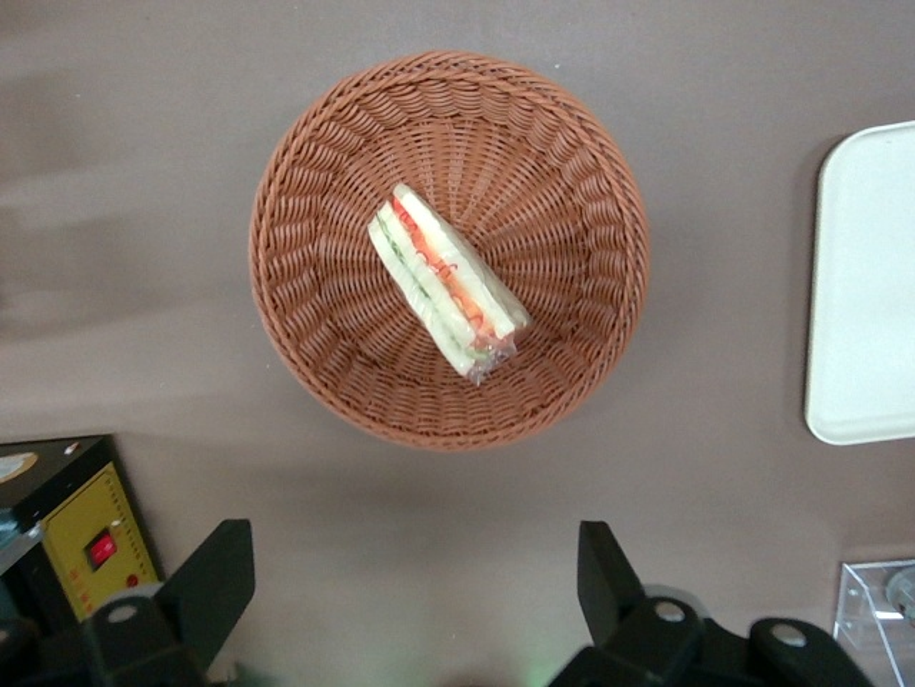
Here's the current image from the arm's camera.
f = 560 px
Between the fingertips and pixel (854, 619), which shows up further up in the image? the fingertips
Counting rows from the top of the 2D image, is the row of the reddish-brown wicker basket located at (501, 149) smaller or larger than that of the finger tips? smaller
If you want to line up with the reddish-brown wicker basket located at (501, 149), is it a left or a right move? right
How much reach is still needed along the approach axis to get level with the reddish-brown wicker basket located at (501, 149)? 27.8 centimeters
